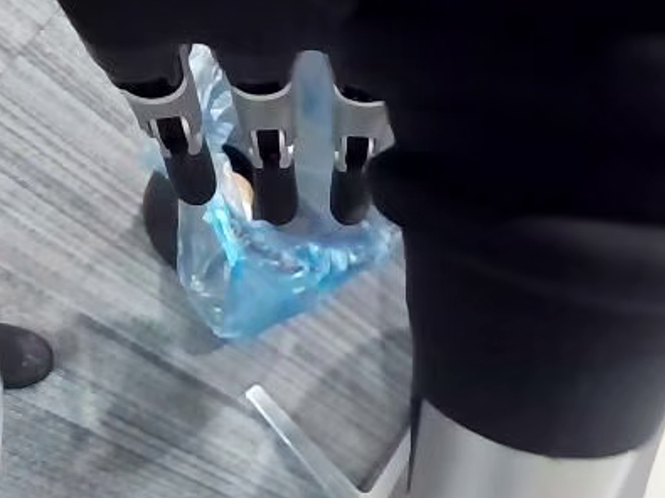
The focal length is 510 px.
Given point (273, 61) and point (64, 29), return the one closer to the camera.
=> Point (273, 61).
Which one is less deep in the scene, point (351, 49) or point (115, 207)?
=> Point (351, 49).
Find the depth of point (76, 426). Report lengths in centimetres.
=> Approximately 57.7 cm.
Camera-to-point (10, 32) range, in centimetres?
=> Approximately 59.3 cm.
